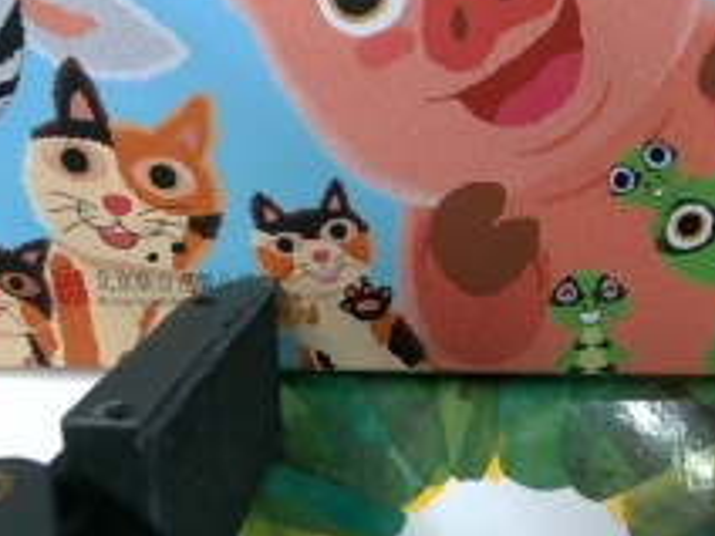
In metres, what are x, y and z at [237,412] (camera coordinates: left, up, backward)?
(0.012, -0.015, -0.077)

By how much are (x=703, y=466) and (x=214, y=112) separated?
76 millimetres

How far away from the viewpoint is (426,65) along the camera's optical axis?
7.4 centimetres

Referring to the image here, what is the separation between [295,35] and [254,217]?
0.069 ft

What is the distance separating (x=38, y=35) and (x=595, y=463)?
0.08m

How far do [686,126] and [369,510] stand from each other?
2.42 inches

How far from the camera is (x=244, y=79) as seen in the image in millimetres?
78

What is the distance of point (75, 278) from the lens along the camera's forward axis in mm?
93

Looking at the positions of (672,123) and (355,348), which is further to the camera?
(355,348)

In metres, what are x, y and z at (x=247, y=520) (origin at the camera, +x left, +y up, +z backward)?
(0.014, -0.033, -0.098)

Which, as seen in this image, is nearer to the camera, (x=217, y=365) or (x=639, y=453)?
(x=217, y=365)

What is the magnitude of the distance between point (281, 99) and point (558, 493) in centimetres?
6.0

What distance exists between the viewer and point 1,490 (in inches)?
2.35

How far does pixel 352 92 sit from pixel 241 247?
23 mm

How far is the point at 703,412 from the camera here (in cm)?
9.6

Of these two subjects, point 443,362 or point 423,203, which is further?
point 443,362

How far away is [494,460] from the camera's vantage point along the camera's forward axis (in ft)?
0.32

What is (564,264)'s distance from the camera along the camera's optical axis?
8.3 cm

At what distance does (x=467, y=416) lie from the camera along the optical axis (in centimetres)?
10.2

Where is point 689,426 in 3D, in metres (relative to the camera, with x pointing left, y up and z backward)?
(-0.046, -0.022, -0.096)

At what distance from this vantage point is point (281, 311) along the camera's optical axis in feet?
0.30
